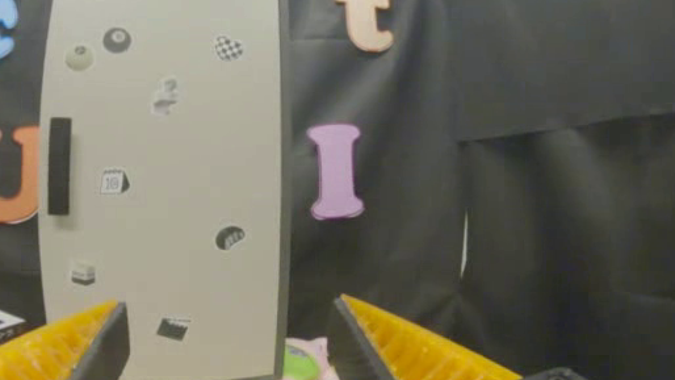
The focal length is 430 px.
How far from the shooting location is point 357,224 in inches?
54.82

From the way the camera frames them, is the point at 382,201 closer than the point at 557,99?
No

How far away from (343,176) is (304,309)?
0.505 m

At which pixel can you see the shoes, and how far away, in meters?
[307, 366], 0.889 meters

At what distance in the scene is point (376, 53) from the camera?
1362mm

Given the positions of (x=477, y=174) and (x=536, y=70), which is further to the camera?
(x=477, y=174)

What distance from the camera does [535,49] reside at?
3.341ft

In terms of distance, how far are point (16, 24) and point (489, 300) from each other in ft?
5.821

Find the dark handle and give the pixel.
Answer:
(58, 166)

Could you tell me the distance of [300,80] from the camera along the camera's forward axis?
50.35 inches

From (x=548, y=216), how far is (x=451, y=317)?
57.9 centimetres

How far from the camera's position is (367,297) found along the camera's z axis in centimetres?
142.4

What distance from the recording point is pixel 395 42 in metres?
1.381

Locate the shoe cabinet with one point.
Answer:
(162,161)

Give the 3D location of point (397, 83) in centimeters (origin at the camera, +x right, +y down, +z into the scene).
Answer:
(21.1, -39.5, 138.8)

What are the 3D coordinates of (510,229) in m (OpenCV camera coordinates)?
(0.515, 0.138, 1.196)

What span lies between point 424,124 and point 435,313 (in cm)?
75.0

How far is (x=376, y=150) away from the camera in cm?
139.2

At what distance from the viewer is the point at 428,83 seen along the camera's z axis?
141.3 cm

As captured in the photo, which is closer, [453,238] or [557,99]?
[557,99]
